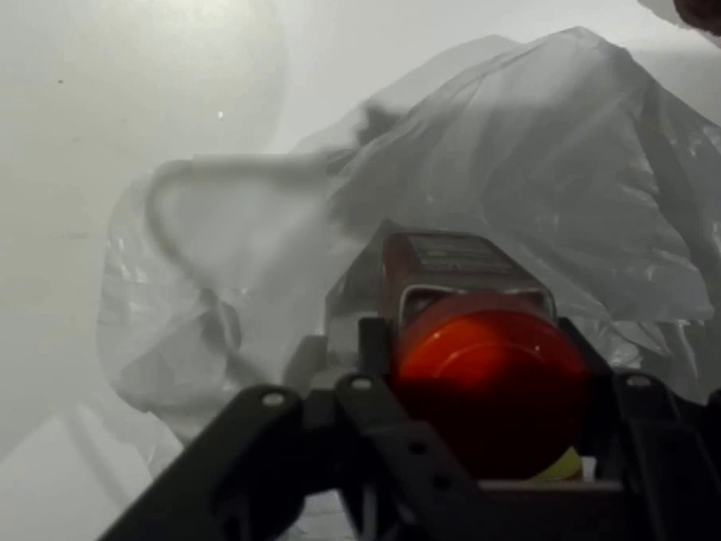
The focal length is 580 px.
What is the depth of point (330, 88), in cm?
23.8
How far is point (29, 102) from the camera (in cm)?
23.6
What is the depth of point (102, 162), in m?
0.245
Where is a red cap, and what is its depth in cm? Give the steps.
Pixel: (489, 374)
Opposite edges: (425, 311), (564, 451)
Span in pixels = √((564 - 425)² + (451 - 311)²) = 197 px
Real span ≈ 4.5 cm
Distance from the camera = focal length · real span / span in pixels = 580 · 4.5 / 197 = 13.2 cm
